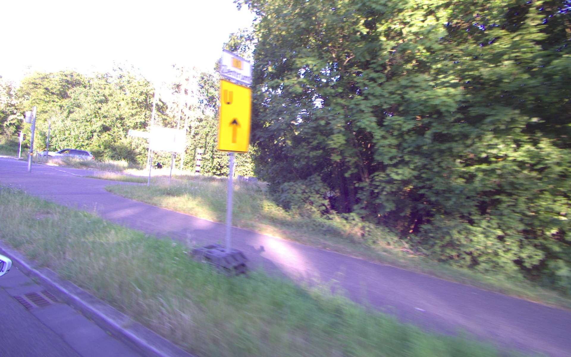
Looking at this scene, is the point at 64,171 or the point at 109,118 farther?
the point at 109,118

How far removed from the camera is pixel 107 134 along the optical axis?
1826 inches

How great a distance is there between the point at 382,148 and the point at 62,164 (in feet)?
88.2

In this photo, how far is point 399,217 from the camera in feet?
29.9

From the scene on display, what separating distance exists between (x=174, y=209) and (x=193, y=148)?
43.2 meters

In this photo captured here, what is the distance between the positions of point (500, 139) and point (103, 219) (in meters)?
8.45

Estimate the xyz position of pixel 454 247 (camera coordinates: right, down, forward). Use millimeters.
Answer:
(4229, 1483, 7402)

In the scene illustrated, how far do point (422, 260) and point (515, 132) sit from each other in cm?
310

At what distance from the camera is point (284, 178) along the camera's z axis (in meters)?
13.0

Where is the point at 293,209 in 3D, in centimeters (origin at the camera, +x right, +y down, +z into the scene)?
(21, 73, 971)

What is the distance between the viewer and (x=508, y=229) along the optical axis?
608 cm

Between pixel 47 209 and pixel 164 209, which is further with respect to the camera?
pixel 164 209

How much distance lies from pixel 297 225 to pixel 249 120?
4.96 metres

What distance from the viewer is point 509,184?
619 centimetres

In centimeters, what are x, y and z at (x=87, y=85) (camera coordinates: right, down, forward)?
(-3592, -1756, 5291)

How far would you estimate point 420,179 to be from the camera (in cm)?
735

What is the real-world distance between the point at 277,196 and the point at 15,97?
233 feet

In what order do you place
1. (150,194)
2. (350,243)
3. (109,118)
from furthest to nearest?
(109,118)
(150,194)
(350,243)

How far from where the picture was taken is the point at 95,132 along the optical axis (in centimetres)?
4545

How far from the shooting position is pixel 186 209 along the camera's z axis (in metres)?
9.12

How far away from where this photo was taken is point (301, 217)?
9.43 metres

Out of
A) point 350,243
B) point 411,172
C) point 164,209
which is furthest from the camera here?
point 164,209

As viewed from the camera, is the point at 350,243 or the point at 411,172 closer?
the point at 411,172
